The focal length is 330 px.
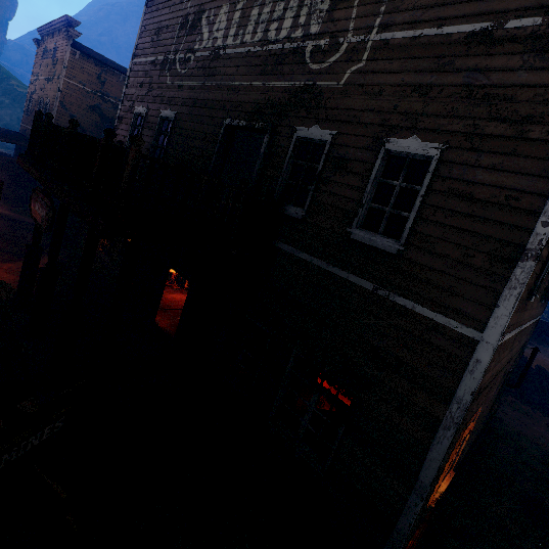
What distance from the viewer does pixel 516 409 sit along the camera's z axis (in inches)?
650

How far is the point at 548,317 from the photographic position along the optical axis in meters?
36.1

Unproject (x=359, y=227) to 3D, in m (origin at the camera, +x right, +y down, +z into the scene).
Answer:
(1.45, -0.81, 5.46)

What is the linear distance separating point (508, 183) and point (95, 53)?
96.4ft

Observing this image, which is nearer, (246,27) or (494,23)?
(494,23)

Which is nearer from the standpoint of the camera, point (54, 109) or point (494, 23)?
point (494, 23)

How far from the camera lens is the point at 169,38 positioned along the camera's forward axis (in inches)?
409

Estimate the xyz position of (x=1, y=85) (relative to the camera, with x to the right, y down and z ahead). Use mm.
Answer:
(-46852, -32725, 56480)

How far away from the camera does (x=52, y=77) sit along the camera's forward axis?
76.9ft

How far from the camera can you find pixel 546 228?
3.75m

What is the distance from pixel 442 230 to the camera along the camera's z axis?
4546mm

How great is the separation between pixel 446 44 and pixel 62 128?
22.6 ft

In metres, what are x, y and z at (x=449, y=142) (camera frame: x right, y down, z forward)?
(2.52, -1.91, 4.53)

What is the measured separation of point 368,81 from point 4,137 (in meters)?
26.2

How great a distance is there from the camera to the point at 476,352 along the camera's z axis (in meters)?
4.17

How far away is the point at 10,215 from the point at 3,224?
8.01 ft

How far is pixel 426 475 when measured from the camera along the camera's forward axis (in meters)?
4.50

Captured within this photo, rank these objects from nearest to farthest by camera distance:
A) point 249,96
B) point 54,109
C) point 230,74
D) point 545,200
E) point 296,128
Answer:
point 545,200
point 296,128
point 249,96
point 230,74
point 54,109

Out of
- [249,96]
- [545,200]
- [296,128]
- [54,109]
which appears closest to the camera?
[545,200]

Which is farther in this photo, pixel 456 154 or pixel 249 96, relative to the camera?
pixel 249 96

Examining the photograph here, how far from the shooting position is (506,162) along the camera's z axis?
4.07m

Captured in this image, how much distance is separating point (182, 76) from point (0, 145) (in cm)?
5940

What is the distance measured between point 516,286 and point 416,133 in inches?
103
